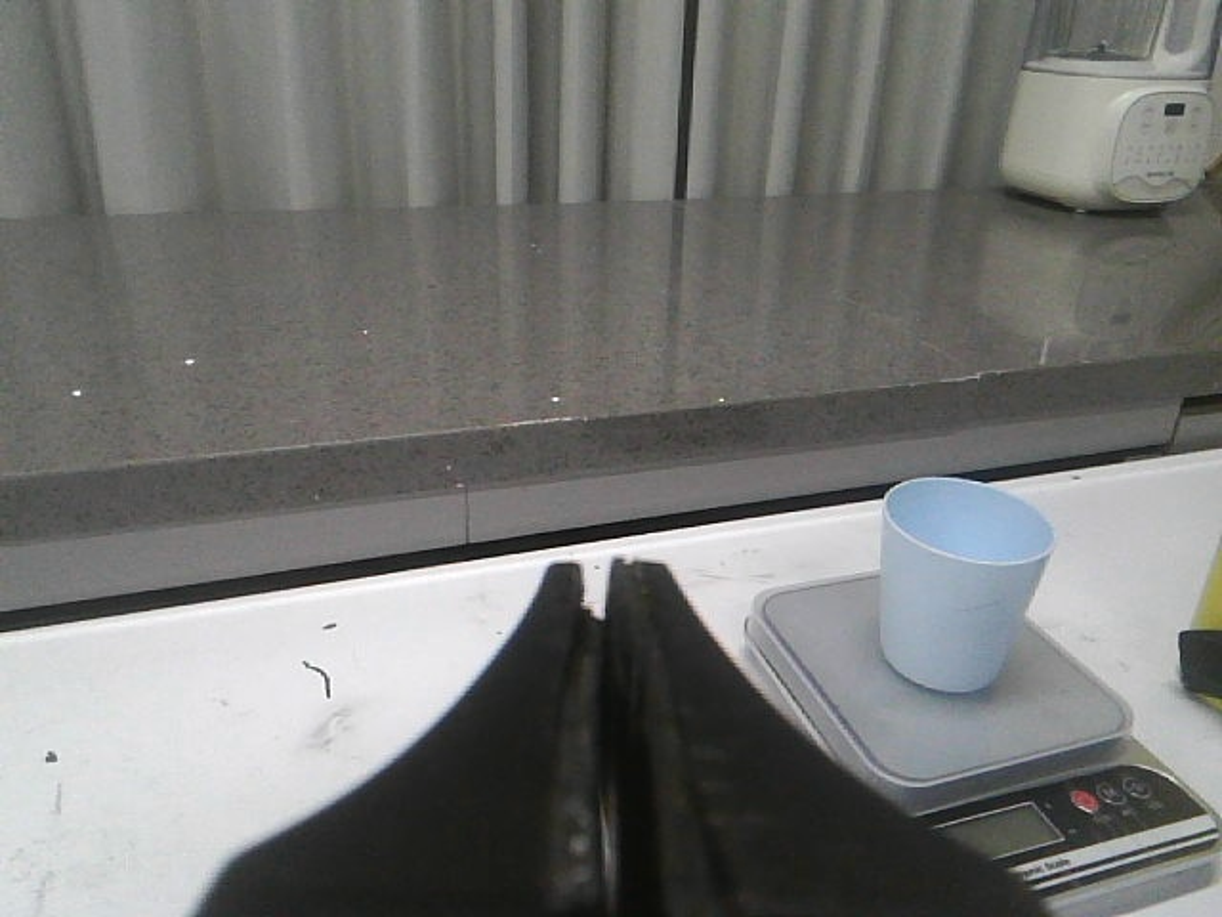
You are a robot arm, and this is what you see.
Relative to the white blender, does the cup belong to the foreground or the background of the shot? the foreground
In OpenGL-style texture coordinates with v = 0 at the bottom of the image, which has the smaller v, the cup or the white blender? the cup
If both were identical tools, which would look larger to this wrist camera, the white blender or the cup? the cup
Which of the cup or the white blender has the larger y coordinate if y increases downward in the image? the cup
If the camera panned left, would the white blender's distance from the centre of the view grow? yes
